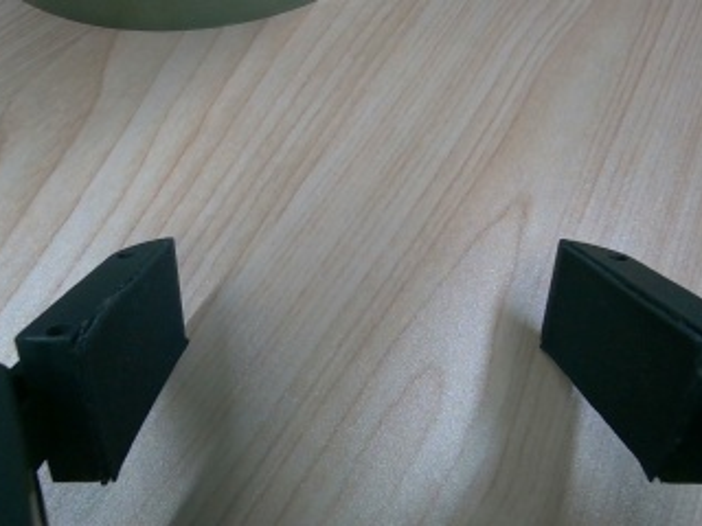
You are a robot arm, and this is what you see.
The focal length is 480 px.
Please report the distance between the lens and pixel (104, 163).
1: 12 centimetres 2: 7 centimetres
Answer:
1
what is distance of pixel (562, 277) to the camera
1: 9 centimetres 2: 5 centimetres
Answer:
1
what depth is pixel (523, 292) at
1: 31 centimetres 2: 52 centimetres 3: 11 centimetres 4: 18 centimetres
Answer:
3
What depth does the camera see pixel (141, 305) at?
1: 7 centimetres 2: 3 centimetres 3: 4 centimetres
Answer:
1
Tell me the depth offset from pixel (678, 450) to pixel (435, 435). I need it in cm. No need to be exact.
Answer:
3 centimetres
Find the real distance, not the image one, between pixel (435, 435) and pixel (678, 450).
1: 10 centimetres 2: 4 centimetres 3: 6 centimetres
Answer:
2
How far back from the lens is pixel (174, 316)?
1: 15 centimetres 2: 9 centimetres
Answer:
2
